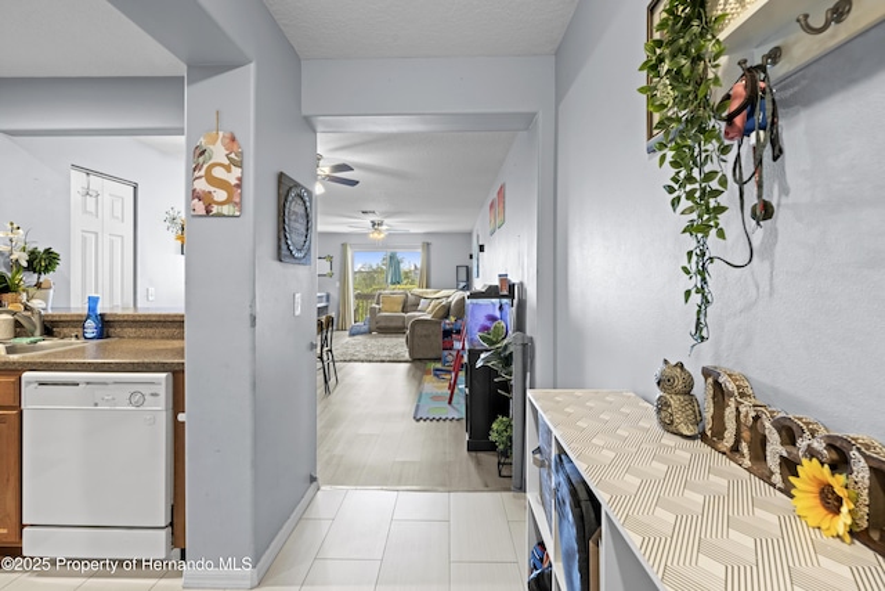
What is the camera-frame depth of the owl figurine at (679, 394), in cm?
107.6
